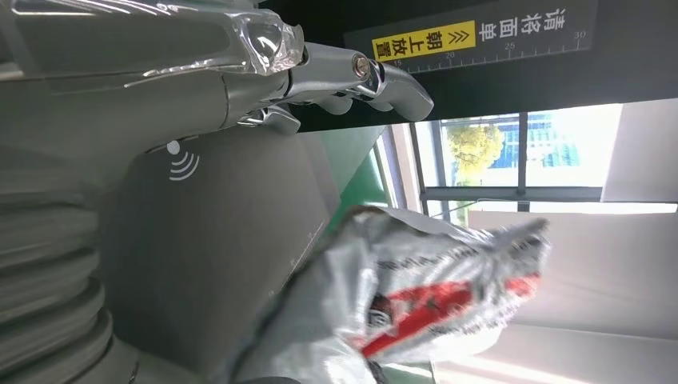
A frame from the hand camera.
**depth of the point at (425, 78)
(Unit: cm)**
30.8

**what depth is the point at (436, 87) at
(Unit: cm)**
30.8

**what is distance between the point at (425, 78) and the point at (436, 87)
(Unit: cm)**
1.2

